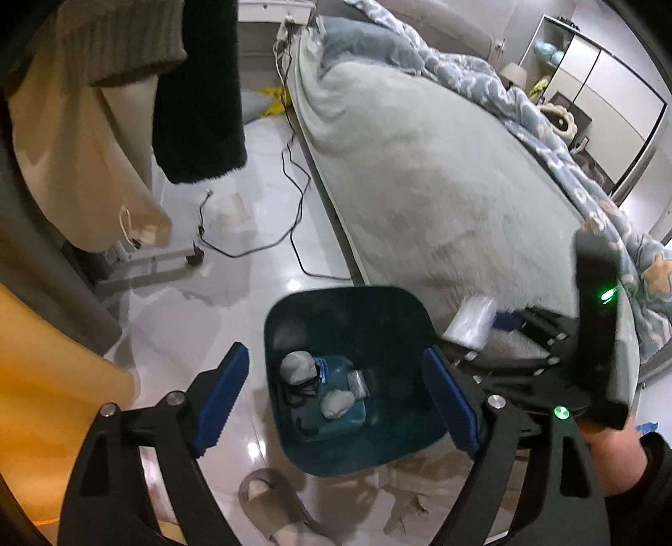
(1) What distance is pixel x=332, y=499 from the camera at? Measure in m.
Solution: 0.392 meters
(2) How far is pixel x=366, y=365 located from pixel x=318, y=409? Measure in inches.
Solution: 5.4 inches
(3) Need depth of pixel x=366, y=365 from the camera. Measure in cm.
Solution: 51.6 centimeters
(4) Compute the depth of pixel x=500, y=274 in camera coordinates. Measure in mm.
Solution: 272 millimeters
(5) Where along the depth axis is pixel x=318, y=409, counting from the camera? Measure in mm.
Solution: 475 millimeters
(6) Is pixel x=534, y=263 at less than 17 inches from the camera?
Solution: yes
